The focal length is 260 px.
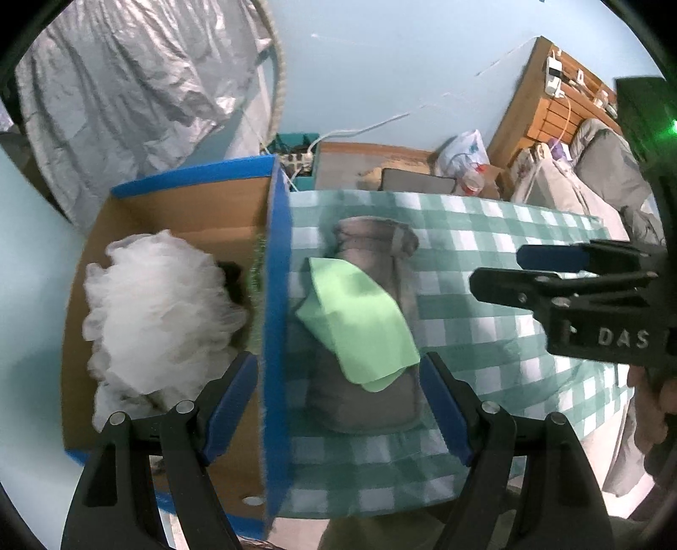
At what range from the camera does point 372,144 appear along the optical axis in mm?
1235

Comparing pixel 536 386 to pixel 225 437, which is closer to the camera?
pixel 225 437

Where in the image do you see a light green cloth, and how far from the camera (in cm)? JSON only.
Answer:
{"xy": [360, 322], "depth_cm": 21.9}

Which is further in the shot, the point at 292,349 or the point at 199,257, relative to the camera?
the point at 292,349

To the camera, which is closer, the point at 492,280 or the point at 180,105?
the point at 492,280

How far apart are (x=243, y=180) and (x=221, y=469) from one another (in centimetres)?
29.8

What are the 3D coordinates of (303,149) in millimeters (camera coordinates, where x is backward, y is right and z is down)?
(-1179, -170, -683)

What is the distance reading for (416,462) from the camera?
210mm

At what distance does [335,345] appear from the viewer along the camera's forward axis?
21.3 centimetres

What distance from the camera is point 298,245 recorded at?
297 millimetres

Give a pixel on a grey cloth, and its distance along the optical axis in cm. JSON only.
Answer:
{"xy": [372, 241], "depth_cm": 23.8}

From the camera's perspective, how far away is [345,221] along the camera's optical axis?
24.4 cm

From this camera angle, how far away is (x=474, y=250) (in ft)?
0.98

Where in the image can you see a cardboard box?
[277,296]

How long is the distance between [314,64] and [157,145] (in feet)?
2.78

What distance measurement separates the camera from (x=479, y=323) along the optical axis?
0.27 metres

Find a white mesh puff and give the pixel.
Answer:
[157, 313]

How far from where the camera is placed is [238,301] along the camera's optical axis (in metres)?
0.26

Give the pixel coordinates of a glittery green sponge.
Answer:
(257, 271)

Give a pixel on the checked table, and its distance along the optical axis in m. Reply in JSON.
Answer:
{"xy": [487, 347], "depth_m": 0.254}

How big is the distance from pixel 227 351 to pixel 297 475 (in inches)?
5.65

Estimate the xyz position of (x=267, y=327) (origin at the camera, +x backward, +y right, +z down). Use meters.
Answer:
(-0.161, -0.044, 0.027)

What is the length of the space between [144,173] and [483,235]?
55.9cm
